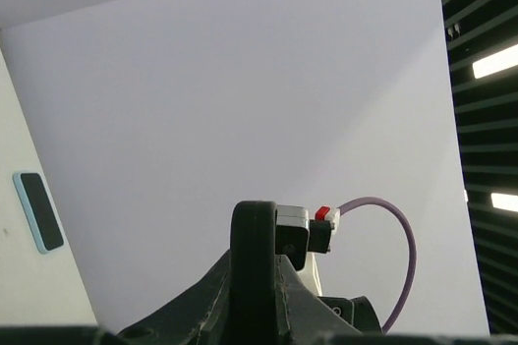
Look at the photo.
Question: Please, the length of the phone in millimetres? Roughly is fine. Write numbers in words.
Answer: One hundred forty-eight millimetres

